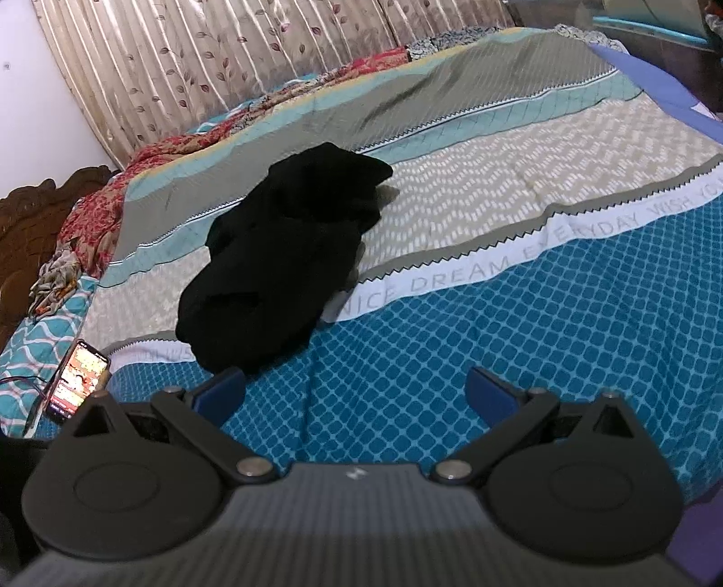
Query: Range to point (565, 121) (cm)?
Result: Approx. 37.0 cm.
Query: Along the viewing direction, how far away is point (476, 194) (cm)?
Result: Approx. 33.5 cm.
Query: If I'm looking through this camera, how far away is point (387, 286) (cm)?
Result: Approx. 28.8 cm.
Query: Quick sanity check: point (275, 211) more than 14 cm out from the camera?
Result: Yes.
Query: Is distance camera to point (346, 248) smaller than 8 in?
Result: No.
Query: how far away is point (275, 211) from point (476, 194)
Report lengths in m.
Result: Approx. 0.211 m.
